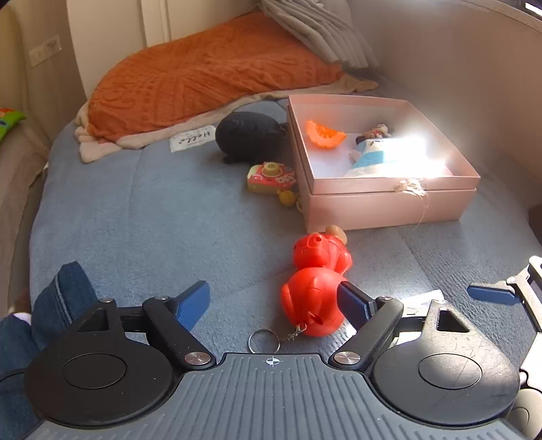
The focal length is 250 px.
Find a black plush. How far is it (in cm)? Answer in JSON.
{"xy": [251, 138], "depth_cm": 30.7}
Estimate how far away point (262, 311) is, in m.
0.197
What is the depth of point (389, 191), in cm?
21.3
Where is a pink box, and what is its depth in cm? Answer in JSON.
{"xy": [332, 197], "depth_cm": 21.3}
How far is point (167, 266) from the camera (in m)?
0.224
